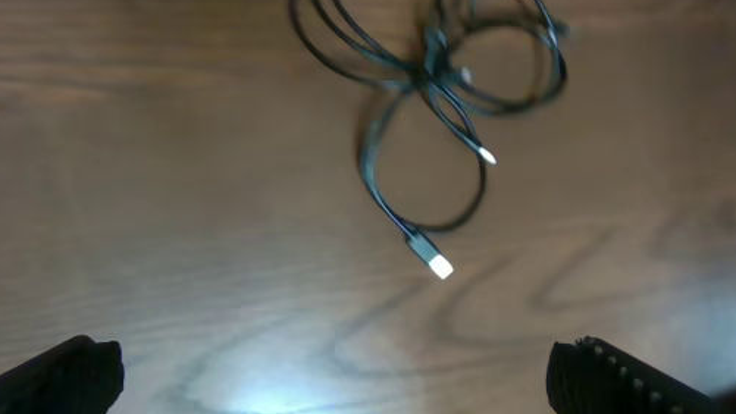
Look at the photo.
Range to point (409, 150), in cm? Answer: 39.2 centimeters.
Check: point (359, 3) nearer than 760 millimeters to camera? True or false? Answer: True.
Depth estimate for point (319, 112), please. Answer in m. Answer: 0.368 meters.
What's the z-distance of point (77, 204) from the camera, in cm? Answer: 31.1 centimeters.
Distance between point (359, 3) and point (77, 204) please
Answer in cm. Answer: 26.0 centimeters.
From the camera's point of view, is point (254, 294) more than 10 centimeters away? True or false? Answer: True.
